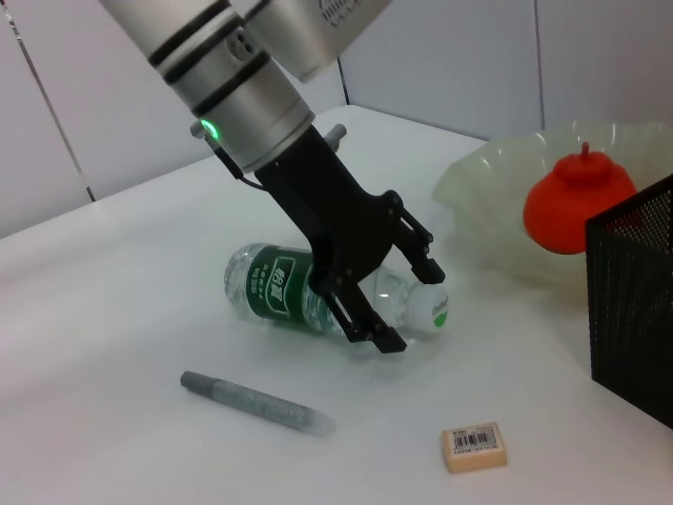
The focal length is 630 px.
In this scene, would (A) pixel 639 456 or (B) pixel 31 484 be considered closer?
(A) pixel 639 456

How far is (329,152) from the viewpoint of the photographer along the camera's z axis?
1.195 ft

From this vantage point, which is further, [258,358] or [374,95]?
[374,95]

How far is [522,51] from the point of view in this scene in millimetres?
641

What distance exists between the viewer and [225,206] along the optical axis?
744 mm

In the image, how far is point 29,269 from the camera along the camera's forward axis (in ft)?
2.319

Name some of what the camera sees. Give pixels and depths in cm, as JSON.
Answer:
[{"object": "orange", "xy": [579, 201], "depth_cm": 48.3}]

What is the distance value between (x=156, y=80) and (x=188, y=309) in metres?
0.424

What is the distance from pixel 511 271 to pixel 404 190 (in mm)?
207

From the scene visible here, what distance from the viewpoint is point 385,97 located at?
2.962 ft

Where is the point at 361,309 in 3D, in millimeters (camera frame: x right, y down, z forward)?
(11, 35, 394)

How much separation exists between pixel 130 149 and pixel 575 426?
70.7 centimetres

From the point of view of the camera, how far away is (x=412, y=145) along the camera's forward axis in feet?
2.588

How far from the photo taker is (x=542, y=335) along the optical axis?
1.426 ft

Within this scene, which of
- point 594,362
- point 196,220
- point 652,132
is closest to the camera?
point 594,362

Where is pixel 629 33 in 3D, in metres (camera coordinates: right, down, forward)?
(0.235, -0.182, 0.530)

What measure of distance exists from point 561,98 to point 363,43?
35.4 cm

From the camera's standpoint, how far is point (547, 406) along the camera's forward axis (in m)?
0.379
